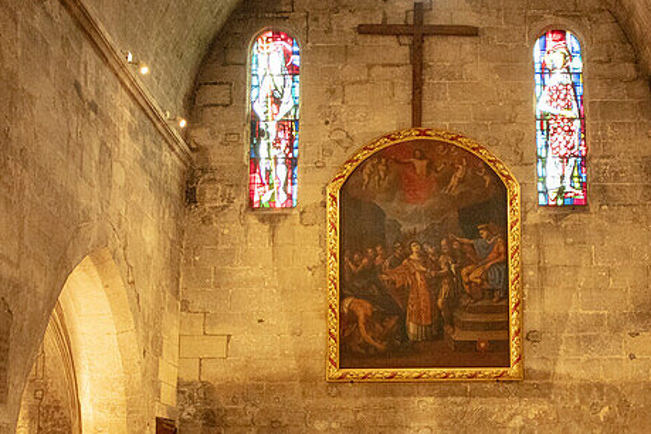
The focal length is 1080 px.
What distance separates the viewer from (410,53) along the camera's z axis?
46.1 feet

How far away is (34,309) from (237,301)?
193 inches

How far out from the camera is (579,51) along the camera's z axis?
14079mm

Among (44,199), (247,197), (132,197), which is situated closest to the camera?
(44,199)

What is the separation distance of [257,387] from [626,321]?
4.58 meters

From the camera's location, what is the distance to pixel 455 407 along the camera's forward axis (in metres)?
12.9

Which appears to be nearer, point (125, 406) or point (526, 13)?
point (125, 406)

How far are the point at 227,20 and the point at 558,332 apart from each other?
5858 millimetres

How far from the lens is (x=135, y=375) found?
11.8 meters

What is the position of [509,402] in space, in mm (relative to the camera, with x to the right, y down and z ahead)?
(2225, 2233, 12832)

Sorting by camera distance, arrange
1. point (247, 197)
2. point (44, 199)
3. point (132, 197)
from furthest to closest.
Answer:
point (247, 197)
point (132, 197)
point (44, 199)

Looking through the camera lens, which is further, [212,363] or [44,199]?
[212,363]

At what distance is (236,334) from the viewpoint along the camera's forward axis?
1346 centimetres

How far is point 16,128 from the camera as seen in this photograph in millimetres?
8627

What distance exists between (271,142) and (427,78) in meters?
2.16

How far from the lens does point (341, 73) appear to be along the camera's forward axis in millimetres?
14170

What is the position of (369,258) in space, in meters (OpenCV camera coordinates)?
(0.55, 0.52, 13.42)

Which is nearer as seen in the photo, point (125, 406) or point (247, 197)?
point (125, 406)

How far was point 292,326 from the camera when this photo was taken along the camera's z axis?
13.4 metres

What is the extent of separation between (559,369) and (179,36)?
6.01 meters

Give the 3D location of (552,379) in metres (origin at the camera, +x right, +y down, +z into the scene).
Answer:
(2.75, 1.96, 12.84)

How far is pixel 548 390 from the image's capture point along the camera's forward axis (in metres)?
12.8

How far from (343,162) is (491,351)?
3.02 metres
